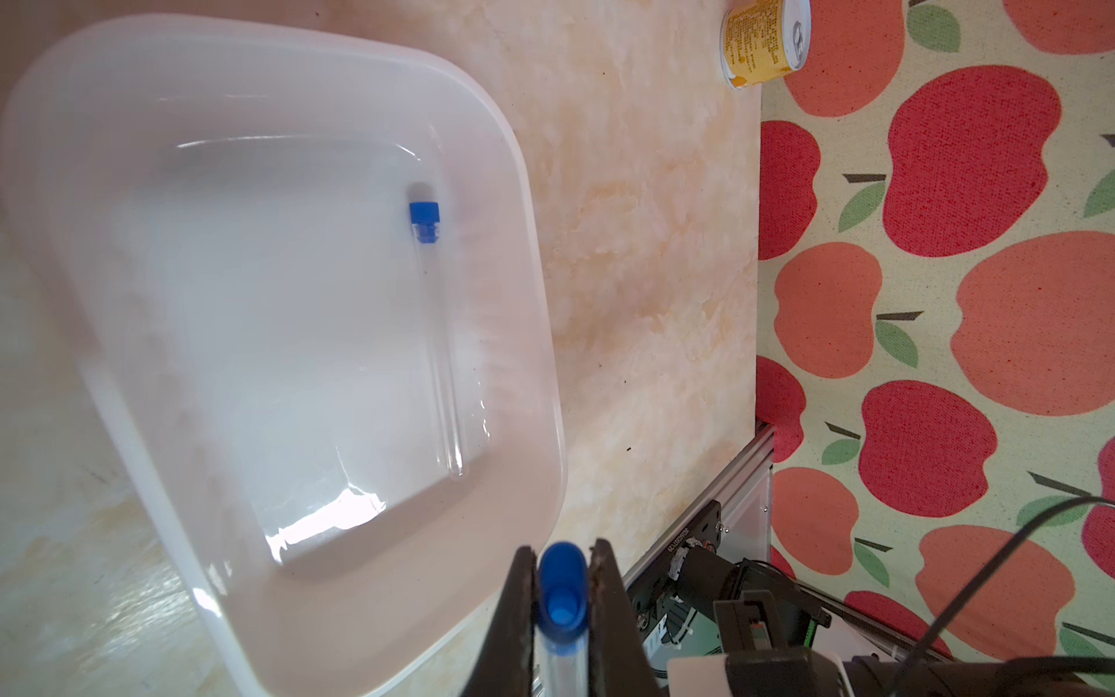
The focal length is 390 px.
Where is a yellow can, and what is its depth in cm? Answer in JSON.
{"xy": [764, 30], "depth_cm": 38.6}
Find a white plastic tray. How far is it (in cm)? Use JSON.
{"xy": [218, 153], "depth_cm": 16.3}
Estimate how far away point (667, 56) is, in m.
0.360
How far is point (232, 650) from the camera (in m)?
0.134
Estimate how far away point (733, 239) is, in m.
0.490
